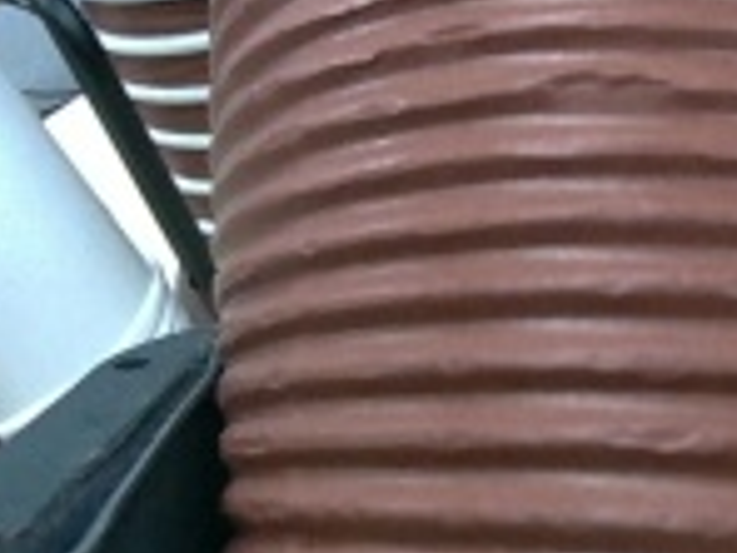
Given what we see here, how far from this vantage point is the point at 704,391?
5.5 cm

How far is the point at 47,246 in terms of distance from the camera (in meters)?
0.25

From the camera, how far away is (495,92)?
6.4cm

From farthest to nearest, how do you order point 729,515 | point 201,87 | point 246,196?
point 201,87 → point 246,196 → point 729,515

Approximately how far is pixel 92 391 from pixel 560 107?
4.5cm

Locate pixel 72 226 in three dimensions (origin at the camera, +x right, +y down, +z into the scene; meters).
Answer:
(-0.061, -0.011, 0.253)

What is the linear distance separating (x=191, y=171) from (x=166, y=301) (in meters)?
0.04

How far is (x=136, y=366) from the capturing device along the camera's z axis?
94 mm

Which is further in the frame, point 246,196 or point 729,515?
point 246,196

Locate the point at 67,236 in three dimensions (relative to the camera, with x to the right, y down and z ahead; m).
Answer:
(-0.062, -0.008, 0.252)

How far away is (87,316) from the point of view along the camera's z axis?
25.5 cm

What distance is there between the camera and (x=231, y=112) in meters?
0.08

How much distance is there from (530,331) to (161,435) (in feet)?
0.11

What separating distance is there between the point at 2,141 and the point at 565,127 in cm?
19.7

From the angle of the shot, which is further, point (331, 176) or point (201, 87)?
point (201, 87)

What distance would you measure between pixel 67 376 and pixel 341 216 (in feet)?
0.64

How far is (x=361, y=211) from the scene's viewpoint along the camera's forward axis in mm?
68

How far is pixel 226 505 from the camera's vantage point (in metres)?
0.08

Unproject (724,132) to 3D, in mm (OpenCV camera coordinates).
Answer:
(20, -8, 59)

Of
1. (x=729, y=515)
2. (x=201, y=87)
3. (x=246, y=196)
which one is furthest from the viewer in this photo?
(x=201, y=87)

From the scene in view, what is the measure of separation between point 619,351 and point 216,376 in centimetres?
4.2

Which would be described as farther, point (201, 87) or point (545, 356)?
point (201, 87)

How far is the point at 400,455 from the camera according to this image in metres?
0.06
